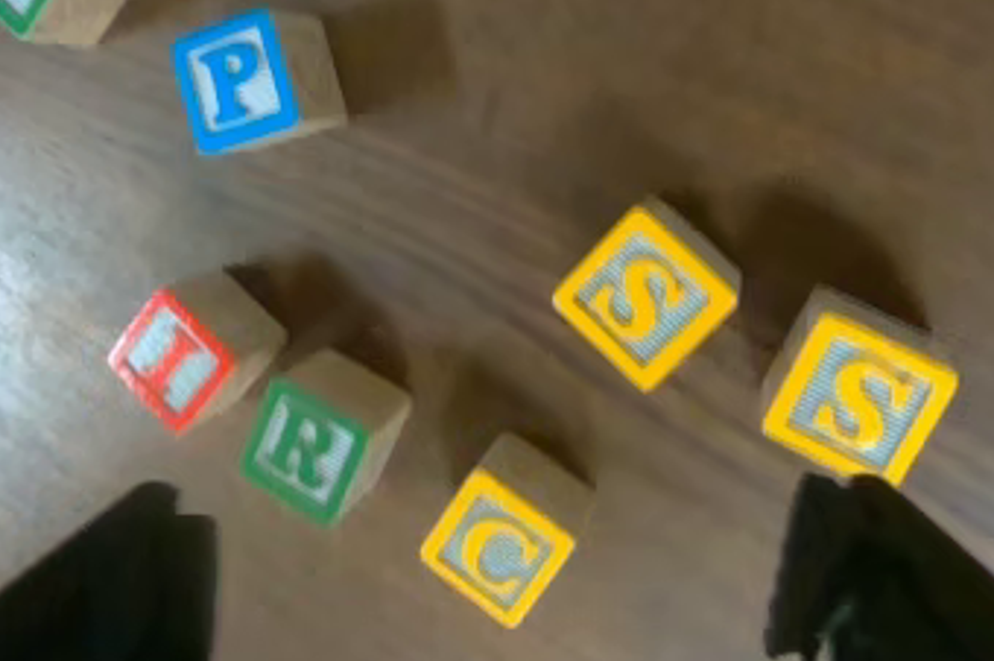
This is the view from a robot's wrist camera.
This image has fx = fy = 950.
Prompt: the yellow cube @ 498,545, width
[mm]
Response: To fit around the yellow cube @ 498,545, the fingers should spread 30 mm.

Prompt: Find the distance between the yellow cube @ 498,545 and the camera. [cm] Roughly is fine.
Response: The yellow cube @ 498,545 lies at roughly 23 cm from the camera.

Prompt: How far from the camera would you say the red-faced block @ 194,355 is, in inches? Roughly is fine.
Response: The distance between the lens and the red-faced block @ 194,355 is 10 in.

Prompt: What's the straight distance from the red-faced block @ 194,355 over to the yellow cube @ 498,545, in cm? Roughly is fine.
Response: The red-faced block @ 194,355 and the yellow cube @ 498,545 sit about 9 cm from each other.

